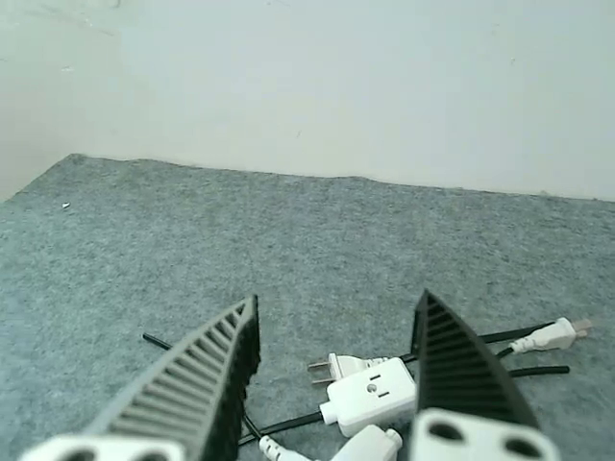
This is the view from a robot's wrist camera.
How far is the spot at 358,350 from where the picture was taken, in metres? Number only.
0.298
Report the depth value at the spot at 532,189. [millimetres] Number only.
440
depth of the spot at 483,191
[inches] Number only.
17.4
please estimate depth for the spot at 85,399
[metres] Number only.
0.281
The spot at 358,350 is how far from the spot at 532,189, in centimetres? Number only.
27.0
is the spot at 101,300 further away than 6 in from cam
yes
